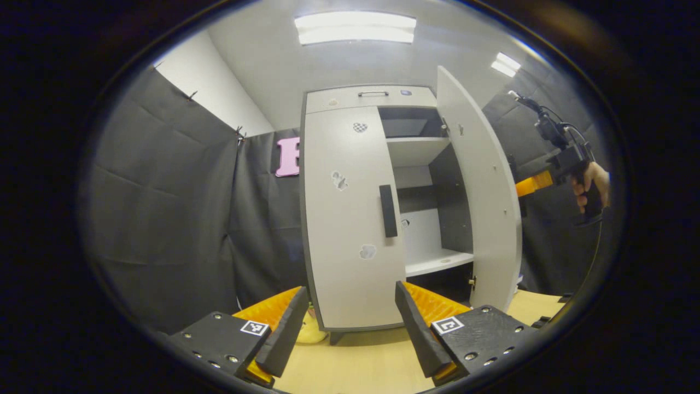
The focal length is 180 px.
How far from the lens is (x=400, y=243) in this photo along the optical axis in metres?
0.442

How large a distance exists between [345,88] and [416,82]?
1922 millimetres

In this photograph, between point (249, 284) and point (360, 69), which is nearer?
point (249, 284)

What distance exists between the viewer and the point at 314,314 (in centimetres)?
54.3

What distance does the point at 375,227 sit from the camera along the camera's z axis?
460 millimetres

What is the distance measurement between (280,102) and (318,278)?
2549 mm

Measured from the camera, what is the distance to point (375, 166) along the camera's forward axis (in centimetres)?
49.5

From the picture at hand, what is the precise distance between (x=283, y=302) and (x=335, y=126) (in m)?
0.564

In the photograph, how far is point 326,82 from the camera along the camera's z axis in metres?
1.733

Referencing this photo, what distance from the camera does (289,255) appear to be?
0.971 meters

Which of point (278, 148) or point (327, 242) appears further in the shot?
point (278, 148)

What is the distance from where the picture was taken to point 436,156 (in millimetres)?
669

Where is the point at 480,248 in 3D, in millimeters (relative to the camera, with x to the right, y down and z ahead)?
(407, 167, 404)

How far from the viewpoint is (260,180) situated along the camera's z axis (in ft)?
3.403

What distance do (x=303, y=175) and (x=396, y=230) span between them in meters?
0.318

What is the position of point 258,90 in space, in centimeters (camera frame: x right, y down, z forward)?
(-117.3, -164.7, 164.9)

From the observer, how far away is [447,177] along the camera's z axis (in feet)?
1.974

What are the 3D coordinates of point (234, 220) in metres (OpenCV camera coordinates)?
(-0.727, 0.150, 0.951)

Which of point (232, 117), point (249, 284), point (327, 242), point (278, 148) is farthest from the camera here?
point (232, 117)

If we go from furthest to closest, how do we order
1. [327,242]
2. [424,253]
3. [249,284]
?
[249,284]
[424,253]
[327,242]

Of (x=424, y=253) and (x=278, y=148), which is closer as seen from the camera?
(x=424, y=253)

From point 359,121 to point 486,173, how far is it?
43.8 centimetres

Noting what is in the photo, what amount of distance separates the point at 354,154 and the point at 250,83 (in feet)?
7.249
